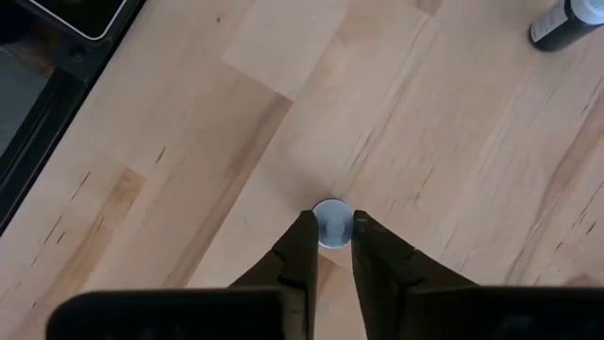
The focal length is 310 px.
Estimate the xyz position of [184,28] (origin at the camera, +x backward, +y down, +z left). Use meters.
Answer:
(-0.158, -0.074, 0.063)

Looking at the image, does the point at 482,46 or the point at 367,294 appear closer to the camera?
the point at 367,294

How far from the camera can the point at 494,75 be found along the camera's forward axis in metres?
0.146

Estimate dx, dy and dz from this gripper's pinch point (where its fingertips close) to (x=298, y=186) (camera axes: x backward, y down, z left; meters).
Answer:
(-0.038, -0.011, 0.014)

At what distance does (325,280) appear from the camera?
0.142 meters

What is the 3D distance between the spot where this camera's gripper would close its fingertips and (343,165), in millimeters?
44

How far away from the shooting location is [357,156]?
0.147 meters

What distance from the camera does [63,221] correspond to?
15.6 cm

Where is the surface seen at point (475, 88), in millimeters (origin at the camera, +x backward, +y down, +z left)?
(-146, -40, -81)

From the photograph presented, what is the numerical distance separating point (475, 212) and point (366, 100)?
73 mm

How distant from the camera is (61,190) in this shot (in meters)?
0.158

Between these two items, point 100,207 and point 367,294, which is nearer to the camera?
point 367,294

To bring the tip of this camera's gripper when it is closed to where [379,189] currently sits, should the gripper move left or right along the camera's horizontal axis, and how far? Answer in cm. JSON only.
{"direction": "right", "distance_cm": 2.4}

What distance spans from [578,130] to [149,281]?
8.51 inches

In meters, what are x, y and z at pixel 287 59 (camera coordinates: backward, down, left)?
(-0.153, -0.055, 0.010)

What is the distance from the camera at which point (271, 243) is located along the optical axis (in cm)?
14.6

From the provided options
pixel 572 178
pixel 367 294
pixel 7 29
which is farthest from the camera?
pixel 7 29

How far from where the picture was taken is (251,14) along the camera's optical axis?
15.6 centimetres

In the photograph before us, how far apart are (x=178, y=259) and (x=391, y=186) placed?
10.8 cm

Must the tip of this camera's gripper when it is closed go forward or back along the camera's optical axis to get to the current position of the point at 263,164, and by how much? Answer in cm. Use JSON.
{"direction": "forward", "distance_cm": 4.0}

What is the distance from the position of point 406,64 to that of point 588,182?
9.9 cm

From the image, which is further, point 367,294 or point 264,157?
point 264,157

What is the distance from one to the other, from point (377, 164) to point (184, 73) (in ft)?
0.350

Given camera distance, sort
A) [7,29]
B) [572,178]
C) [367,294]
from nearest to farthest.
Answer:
[367,294]
[572,178]
[7,29]

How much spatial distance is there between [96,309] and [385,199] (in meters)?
0.125

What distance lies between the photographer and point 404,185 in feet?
0.474

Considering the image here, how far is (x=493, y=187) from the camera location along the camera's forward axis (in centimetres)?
14.2
